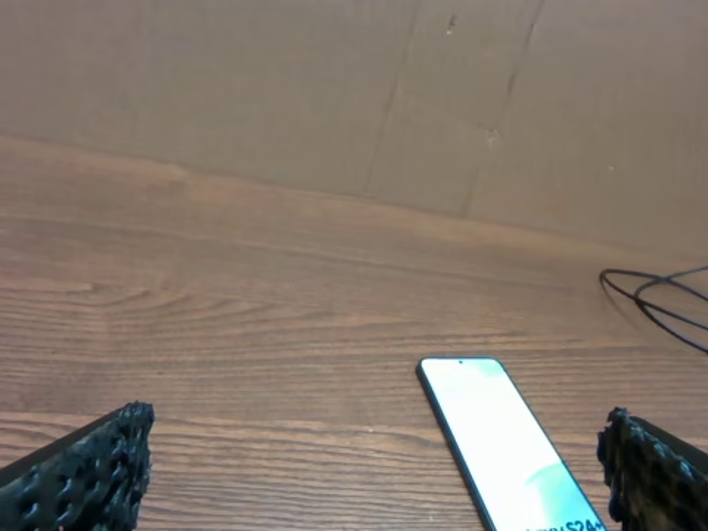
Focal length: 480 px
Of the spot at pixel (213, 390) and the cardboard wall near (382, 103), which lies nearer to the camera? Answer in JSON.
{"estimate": "spot at pixel (213, 390)"}
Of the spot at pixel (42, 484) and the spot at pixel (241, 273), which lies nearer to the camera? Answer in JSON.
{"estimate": "spot at pixel (42, 484)"}
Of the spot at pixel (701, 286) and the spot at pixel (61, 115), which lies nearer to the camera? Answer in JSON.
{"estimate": "spot at pixel (61, 115)"}
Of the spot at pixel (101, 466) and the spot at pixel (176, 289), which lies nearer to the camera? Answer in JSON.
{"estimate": "spot at pixel (101, 466)"}
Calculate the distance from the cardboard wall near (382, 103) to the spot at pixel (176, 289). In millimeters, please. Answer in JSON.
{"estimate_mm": 333}
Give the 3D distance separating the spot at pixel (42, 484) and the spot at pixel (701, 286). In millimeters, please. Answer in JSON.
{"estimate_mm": 814}
